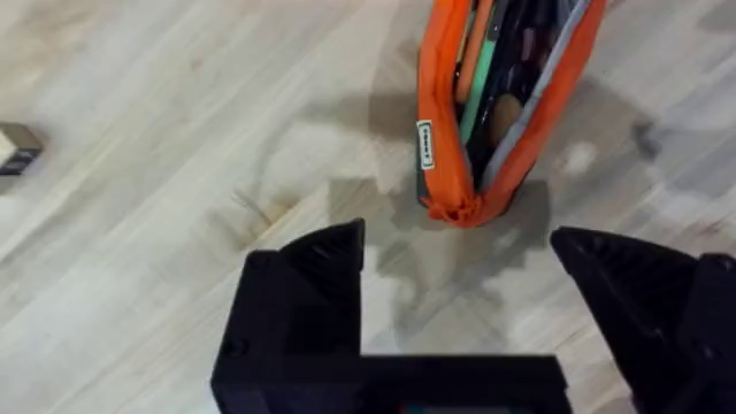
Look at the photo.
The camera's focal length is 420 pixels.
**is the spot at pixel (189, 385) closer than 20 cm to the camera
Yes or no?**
no

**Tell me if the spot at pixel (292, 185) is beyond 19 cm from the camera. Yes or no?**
yes

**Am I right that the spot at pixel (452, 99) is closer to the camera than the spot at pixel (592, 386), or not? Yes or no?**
yes

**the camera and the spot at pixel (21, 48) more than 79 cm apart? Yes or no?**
no

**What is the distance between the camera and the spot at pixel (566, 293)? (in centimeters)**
37.1

